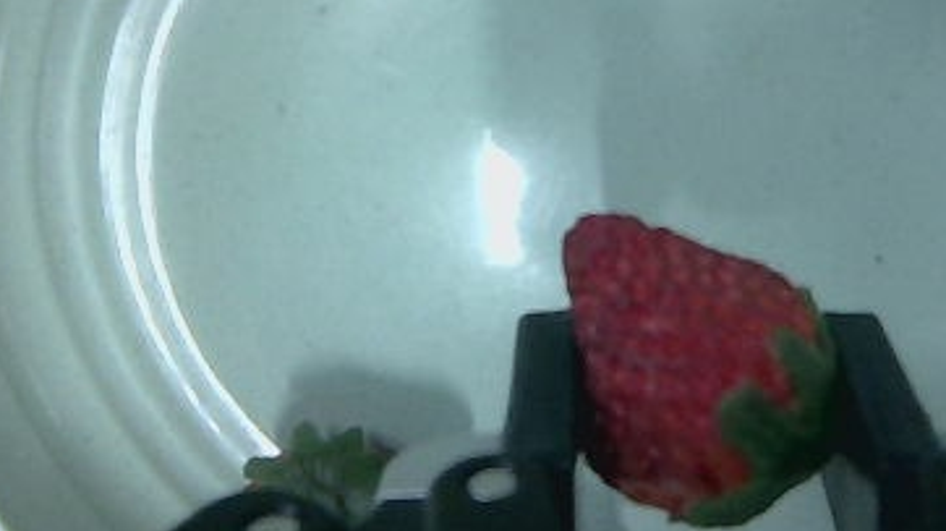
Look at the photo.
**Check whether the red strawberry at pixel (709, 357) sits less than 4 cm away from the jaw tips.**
yes

